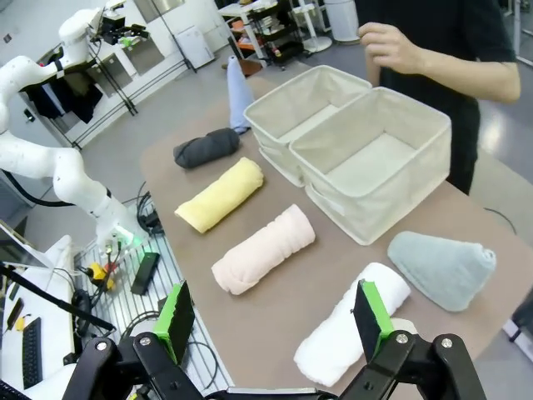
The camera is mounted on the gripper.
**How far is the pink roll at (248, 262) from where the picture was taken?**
approx. 55.8 cm

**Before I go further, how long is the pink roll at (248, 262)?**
approx. 20.8 cm

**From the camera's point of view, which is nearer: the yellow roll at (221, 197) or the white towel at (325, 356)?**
the white towel

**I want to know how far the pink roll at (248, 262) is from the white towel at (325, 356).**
approx. 22.8 cm

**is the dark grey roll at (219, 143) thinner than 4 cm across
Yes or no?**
no

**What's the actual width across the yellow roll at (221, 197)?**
approx. 8.2 cm

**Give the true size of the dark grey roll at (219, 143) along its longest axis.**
approx. 20.9 cm

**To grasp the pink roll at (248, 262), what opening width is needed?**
approx. 7.5 cm

